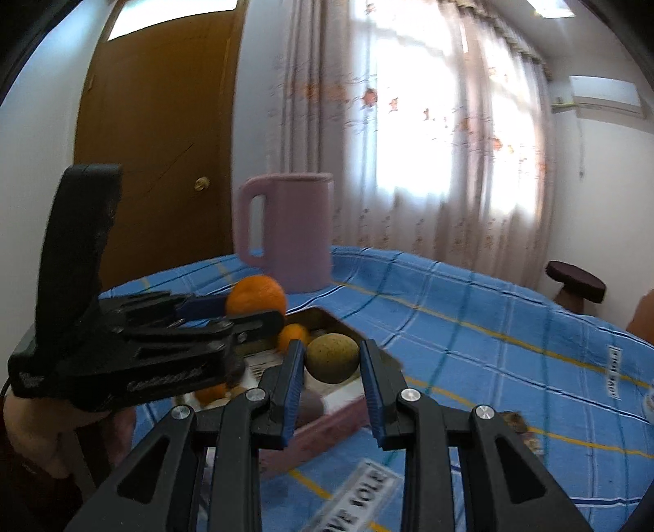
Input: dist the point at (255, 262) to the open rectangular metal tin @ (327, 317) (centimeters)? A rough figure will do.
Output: 20
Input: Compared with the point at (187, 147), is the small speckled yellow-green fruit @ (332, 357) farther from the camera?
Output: no
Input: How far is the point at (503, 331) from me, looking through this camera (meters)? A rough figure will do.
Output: 0.31
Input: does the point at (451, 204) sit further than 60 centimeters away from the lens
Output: yes
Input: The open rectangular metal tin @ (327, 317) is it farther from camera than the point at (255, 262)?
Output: no
